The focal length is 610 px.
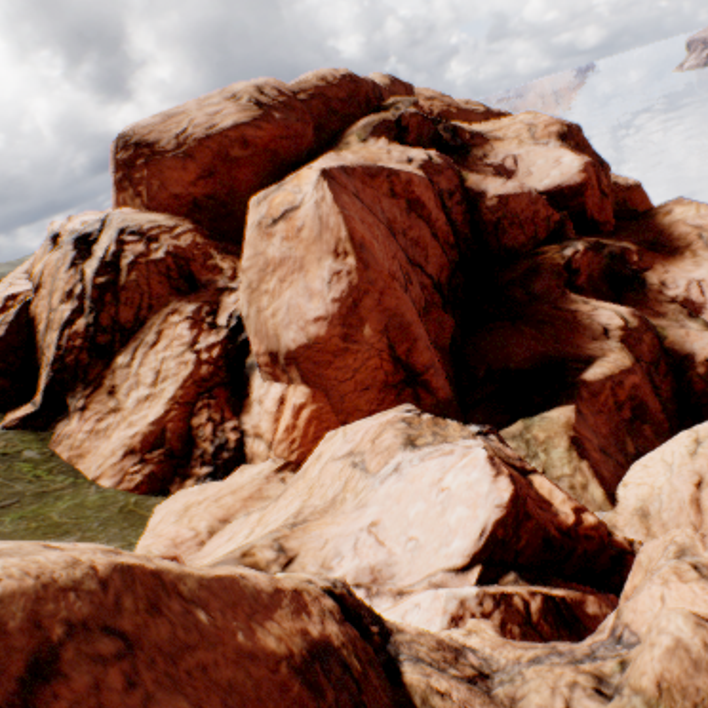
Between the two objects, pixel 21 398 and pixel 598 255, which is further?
pixel 21 398

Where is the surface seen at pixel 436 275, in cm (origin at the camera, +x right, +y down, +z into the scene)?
(477, -448, 3369)

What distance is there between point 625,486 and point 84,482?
81.6 ft

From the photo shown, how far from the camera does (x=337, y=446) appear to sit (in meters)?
20.6

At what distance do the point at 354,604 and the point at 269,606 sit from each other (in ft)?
3.22

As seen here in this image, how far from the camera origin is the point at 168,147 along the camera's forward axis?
37.4m

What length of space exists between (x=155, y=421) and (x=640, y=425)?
76.2 ft

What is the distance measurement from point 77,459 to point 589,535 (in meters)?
26.7

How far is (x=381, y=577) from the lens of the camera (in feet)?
46.3

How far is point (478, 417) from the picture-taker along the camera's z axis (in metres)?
25.3

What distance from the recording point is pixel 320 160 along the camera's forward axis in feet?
115

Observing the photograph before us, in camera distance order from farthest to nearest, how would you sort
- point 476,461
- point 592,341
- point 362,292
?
point 592,341 > point 362,292 > point 476,461

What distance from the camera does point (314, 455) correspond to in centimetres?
2221

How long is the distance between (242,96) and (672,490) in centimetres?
3479

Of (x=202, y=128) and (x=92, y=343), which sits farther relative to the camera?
(x=202, y=128)

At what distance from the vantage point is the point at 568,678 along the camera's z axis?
3.62 metres

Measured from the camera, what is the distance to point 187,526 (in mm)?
23425

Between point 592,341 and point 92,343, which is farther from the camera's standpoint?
point 92,343

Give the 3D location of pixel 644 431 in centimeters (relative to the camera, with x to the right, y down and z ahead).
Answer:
(1313, 345, 2599)

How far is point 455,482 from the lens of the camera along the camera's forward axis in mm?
14616

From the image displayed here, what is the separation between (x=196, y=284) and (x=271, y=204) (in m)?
7.98

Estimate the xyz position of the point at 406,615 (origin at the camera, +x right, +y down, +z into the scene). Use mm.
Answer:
(1033, 4842, 11406)

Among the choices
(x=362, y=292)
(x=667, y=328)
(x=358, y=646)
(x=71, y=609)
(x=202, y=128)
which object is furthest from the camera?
(x=202, y=128)
